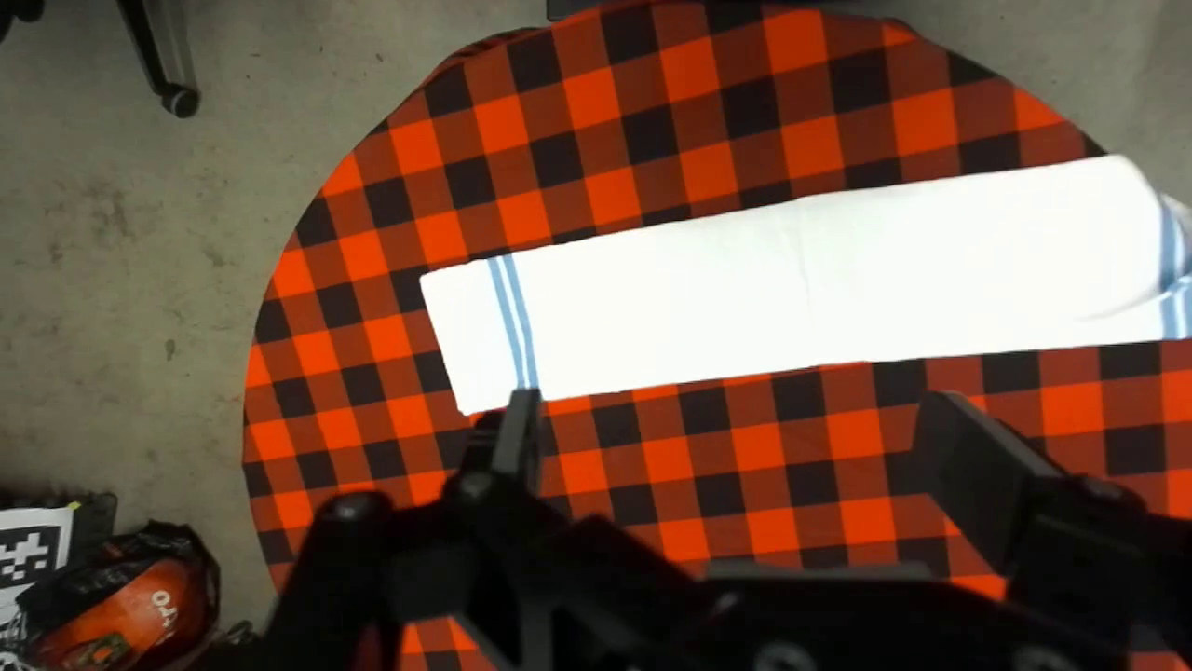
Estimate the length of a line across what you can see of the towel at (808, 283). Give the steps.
Physical span ≈ 13.7 cm
Edge pixels: (799, 199), (817, 364)
Apparent span = √((817 − 799)² + (364 − 199)²) = 166 px
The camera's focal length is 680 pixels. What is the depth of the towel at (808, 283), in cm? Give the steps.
Distance from the camera = focal length × physical span ÷ apparent span = 680 × 13.7 ÷ 166 = 56.1 cm
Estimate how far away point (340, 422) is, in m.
0.694
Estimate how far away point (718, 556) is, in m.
0.638
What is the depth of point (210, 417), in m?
1.703
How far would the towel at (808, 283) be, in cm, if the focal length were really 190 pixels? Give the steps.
Distance from the camera = focal length × physical span ÷ apparent span = 190 × 13.7 ÷ 166 = 15.7 cm
